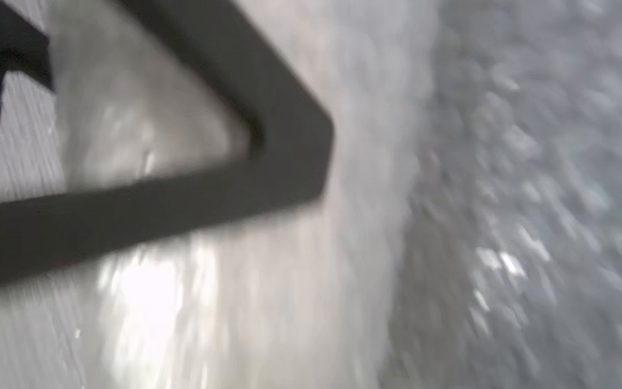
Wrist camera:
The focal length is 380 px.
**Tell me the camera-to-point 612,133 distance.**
~10.5 cm

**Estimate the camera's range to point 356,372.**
~12.1 cm

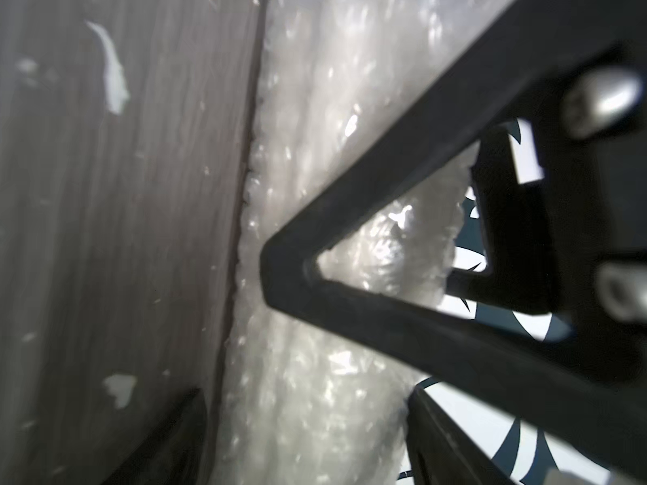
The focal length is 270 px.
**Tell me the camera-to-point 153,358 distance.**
~7.6 cm

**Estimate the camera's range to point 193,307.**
~8.4 cm

